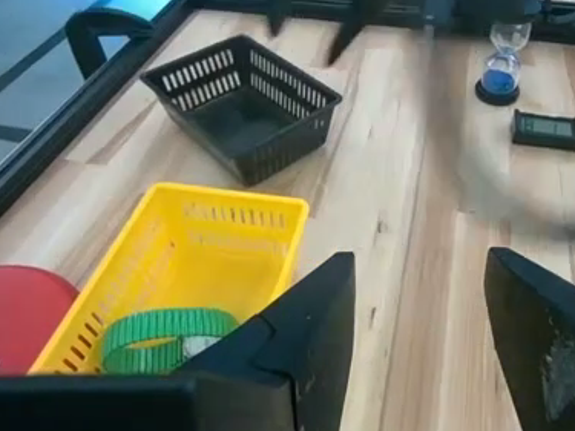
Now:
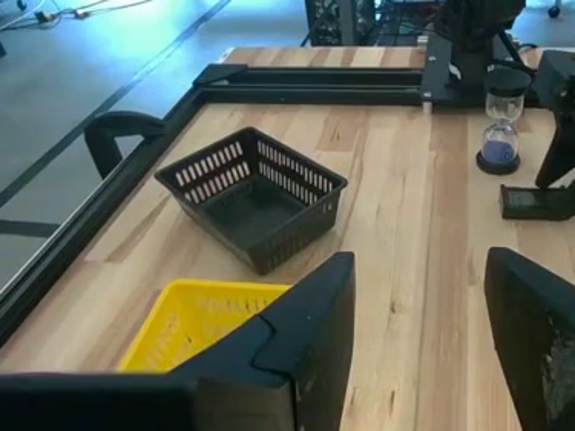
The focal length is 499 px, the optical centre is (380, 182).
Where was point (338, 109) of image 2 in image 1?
[335, 26]
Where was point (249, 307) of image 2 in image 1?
[234, 217]
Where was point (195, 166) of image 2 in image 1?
[183, 71]
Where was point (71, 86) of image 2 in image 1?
out of view
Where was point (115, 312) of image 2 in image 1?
[97, 212]
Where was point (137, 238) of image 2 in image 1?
[121, 141]
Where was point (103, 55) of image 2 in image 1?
out of view
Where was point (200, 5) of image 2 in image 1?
out of view
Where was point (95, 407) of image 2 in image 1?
on the gripper
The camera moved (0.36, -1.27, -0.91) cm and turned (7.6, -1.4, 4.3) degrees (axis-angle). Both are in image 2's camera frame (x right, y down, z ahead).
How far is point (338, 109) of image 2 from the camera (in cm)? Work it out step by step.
Match in image 1: (335, 26)
Lens distortion: small
Without the rotation = (335, 26) rotated by (-7.6, 1.4, -4.3) degrees = (340, 100)
Parallax in y = 100 − 109 = -9 px, too small to triangulate
Depth by eye ≈ 64.7 cm
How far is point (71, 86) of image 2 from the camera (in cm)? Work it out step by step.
Match in image 1: out of view, so can't triangulate
Depth by eye ≈ 274.9 cm
